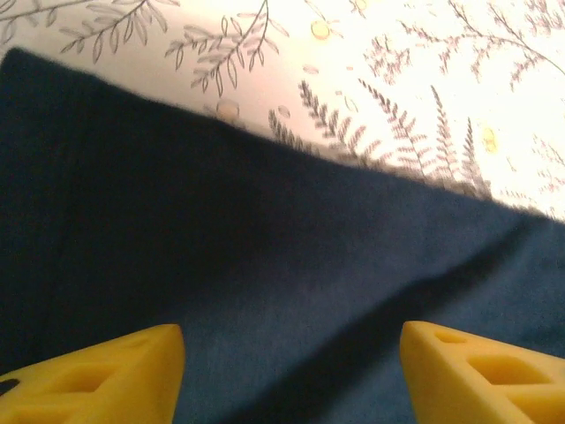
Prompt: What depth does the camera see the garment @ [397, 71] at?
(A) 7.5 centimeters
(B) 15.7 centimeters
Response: B

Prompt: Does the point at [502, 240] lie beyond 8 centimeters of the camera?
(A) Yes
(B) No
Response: A

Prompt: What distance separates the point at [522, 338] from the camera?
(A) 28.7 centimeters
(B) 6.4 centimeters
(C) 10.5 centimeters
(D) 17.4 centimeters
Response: D

